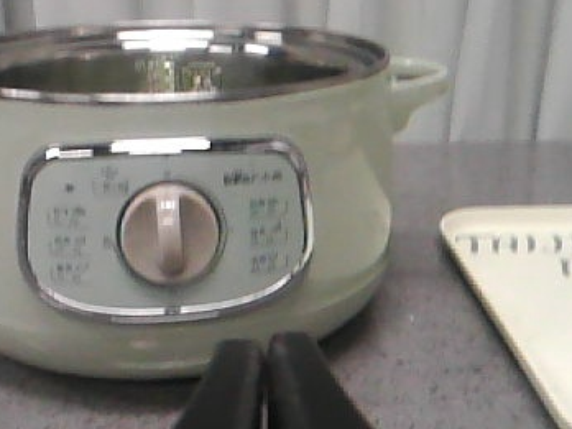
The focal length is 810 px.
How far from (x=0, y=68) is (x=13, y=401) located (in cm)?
19.3

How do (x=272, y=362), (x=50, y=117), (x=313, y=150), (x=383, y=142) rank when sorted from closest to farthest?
(x=272, y=362), (x=50, y=117), (x=313, y=150), (x=383, y=142)

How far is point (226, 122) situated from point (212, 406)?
0.238 meters

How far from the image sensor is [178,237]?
316 millimetres

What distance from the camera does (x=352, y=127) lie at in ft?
1.195

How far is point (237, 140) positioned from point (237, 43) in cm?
21.3

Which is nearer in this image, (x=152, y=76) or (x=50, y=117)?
(x=50, y=117)

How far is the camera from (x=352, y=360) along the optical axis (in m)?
0.402

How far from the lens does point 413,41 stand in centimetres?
77.8

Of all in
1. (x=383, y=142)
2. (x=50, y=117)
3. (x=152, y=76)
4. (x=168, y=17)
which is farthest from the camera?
(x=168, y=17)

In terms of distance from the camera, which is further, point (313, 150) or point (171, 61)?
point (171, 61)

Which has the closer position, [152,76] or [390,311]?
[390,311]

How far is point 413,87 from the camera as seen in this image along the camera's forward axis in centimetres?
41.9

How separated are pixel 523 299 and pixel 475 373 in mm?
83

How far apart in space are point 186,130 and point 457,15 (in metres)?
0.507

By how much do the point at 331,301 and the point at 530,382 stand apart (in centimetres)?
10.0

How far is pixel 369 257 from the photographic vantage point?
1.300ft

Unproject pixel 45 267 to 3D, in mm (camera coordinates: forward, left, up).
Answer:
(328, 98, -21)

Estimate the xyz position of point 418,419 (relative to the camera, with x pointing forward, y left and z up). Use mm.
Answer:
(357, -57, -89)

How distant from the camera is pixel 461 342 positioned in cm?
41.9

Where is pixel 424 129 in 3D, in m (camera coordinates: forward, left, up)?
(0.801, -0.136, 0.084)

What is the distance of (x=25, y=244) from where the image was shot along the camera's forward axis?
0.330m

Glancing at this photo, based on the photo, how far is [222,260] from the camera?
33.1 cm
